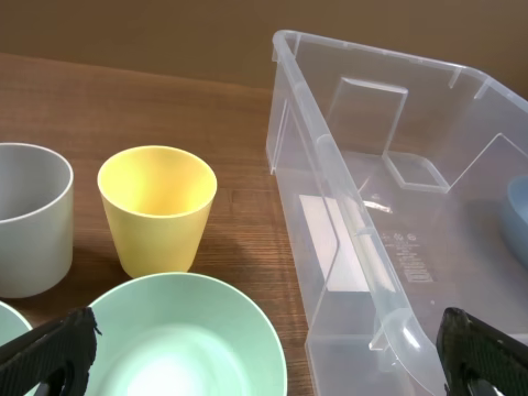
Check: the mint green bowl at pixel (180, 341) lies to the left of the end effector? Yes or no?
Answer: yes
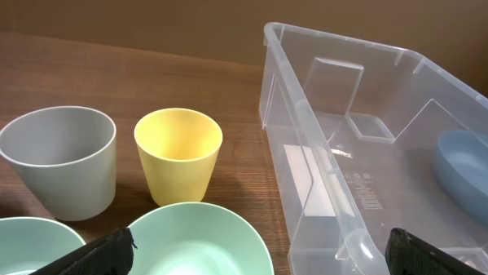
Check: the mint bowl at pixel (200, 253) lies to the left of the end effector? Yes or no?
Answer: yes
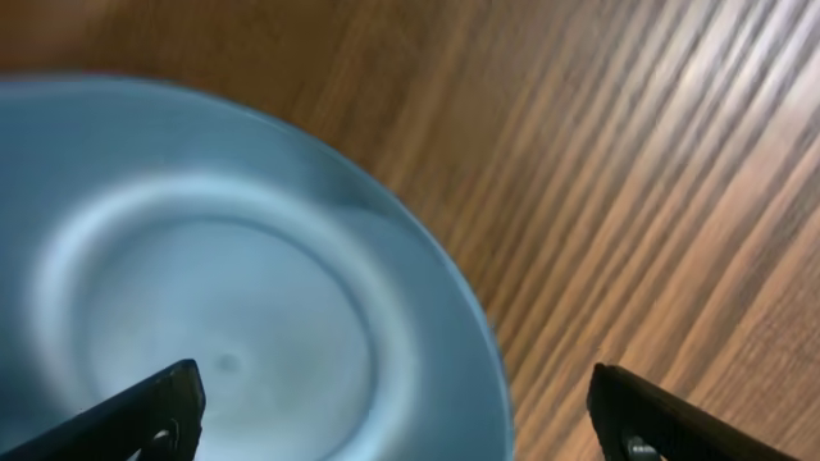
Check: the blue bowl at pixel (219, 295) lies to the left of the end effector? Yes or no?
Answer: yes
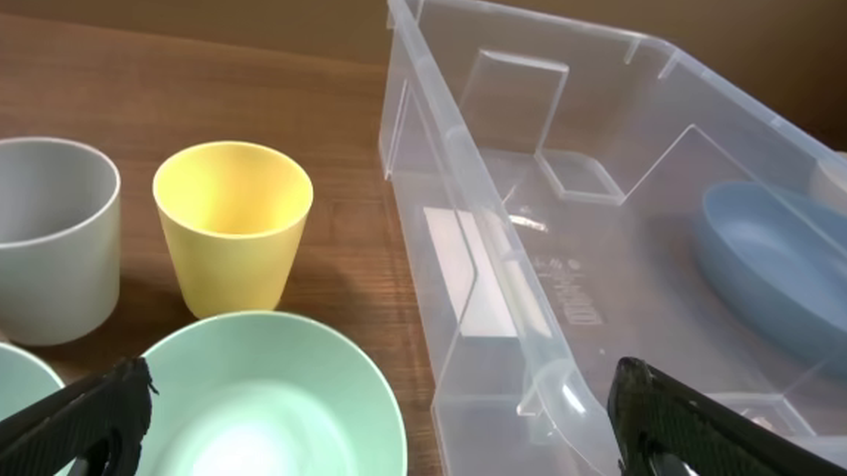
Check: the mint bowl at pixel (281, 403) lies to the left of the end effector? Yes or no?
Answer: yes
